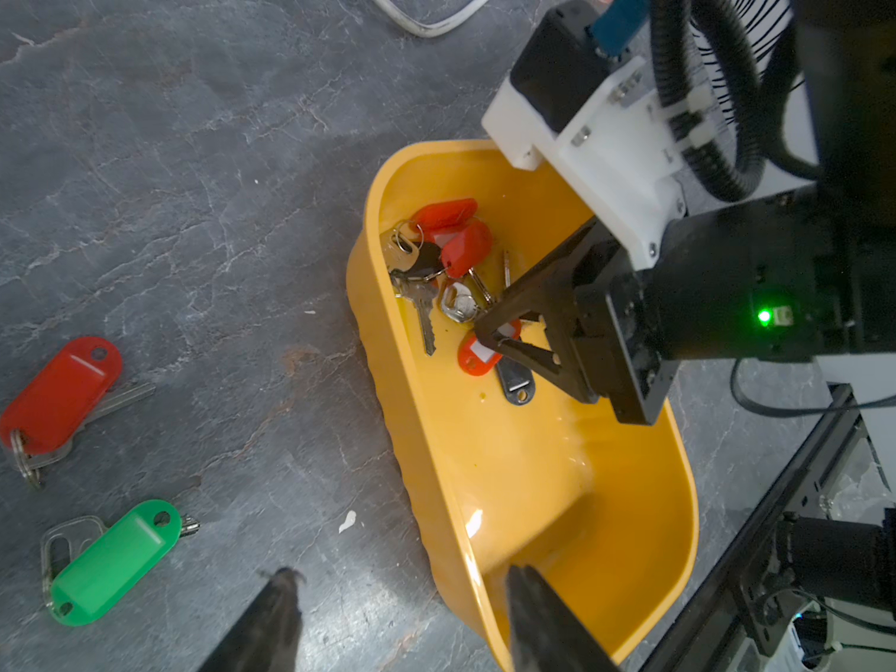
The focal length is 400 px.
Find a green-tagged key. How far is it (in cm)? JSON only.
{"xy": [94, 582], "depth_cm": 15.2}
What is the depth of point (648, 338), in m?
0.165
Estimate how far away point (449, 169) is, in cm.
20.8
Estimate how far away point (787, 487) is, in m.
0.411
